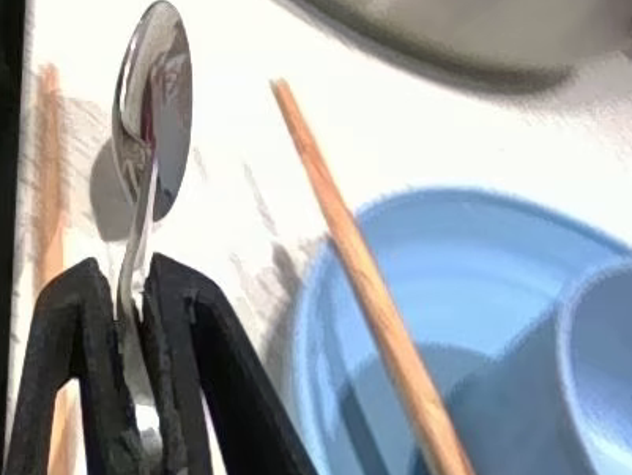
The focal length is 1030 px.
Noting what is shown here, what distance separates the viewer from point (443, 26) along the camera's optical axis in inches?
15.69

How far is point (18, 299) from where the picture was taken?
219 millimetres

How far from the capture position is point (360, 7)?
1.293 feet

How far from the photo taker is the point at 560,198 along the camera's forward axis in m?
0.397

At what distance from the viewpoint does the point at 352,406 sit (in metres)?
0.236

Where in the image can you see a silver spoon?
(150, 119)

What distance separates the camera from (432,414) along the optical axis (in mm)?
216

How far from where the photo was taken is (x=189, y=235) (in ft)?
0.903

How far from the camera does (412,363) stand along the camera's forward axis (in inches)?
8.80

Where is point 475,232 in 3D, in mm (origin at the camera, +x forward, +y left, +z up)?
(307, -42, 1)
